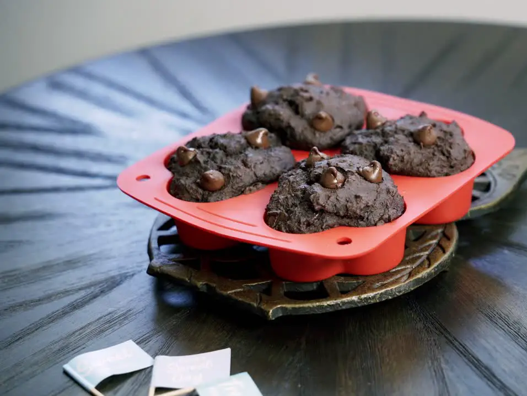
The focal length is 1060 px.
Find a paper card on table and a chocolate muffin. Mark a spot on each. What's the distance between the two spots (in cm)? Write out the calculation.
Paper card on table: at (107, 364), depth ≈ 49.7 cm
Chocolate muffin: at (332, 196), depth ≈ 52.9 cm
Gap across the image ≈ 13.1 cm
Depth gap = 52.9 − 49.7 = 3.2 cm
Total distance = √(gap across the image² + depth gap²) = √(13.1² + 3.2²) = 13.5 cm
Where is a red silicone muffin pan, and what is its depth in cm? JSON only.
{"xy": [329, 241], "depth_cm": 51.7}
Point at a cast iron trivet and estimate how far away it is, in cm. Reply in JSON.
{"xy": [339, 290], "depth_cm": 53.5}
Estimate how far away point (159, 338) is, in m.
0.515
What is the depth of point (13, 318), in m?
0.532
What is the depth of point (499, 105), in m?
0.726
